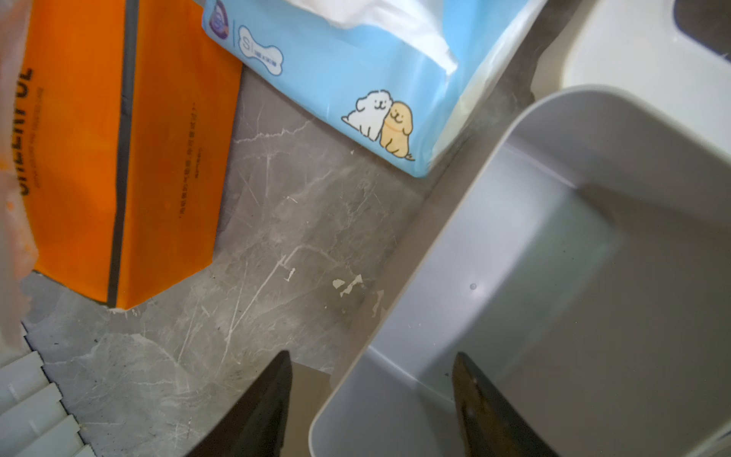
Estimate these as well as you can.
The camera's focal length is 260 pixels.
nearer the camera, the grey box at pixel [474, 286] or the orange tissue pack at pixel [119, 158] - The orange tissue pack.
lens-to-tissue box at pixel [343, 69] distance - 0.12 m.
camera depth of pixel [125, 203] - 0.12 m.
pixel [276, 133] depth (from camera) - 0.18 m.
camera proximity pixel [288, 256] vs pixel [221, 379] - Pixel [288, 256].
